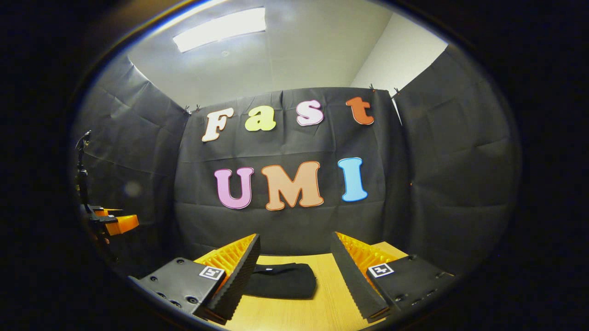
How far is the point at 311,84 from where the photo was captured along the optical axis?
2.010 meters

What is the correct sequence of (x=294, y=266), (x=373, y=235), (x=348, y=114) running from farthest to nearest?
(x=348, y=114) > (x=373, y=235) > (x=294, y=266)

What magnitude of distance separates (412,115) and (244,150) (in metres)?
1.284

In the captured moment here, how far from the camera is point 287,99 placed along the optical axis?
1.017 metres

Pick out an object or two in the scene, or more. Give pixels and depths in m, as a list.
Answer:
- garment (283,280): 0.481 m

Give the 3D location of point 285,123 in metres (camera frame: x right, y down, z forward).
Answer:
(-0.045, -0.439, 0.982)

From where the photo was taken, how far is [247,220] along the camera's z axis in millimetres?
886

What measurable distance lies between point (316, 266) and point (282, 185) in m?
0.558

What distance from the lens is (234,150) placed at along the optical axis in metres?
0.966

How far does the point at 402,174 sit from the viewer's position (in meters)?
0.842

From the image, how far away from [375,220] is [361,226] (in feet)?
0.336

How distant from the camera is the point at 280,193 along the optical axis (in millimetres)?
894

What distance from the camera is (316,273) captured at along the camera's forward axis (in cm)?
55.8

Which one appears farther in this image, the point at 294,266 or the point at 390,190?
the point at 390,190

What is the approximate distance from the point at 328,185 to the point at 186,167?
1052 millimetres

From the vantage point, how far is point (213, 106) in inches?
41.62

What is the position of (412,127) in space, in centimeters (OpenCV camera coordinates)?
(90.0, -44.2, 79.9)

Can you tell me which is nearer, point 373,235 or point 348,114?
point 373,235
